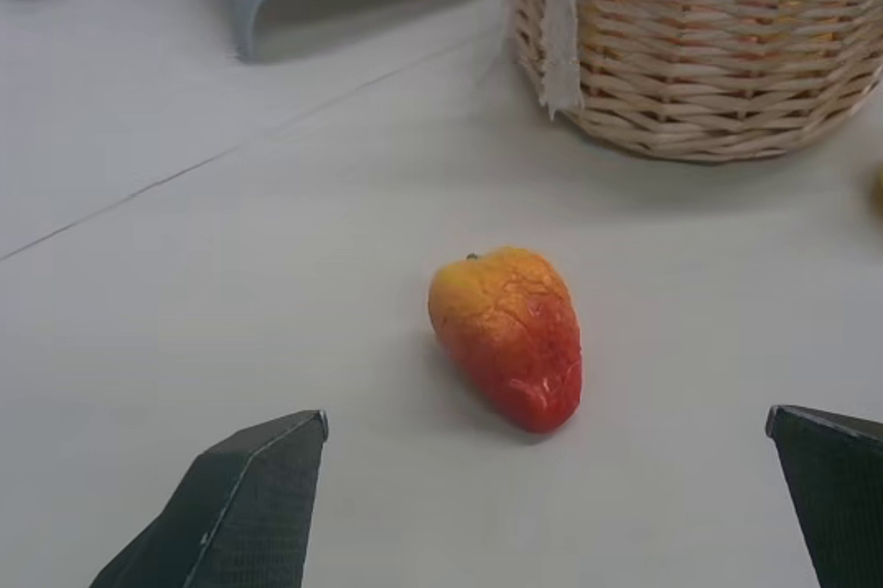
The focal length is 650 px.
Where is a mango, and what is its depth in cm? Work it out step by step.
Pixel: (511, 336)
Edge pixels: (481, 255), (546, 433)
Apparent size = √((546 - 481)² + (433 - 255)²) = 189 px
Physical size ≈ 7.1 cm
Distance from the camera = focal length · physical size / apparent size = 650 · 7.1 / 189 = 24.4 cm
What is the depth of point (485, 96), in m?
0.372
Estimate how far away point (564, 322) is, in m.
0.235
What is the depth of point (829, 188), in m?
0.318
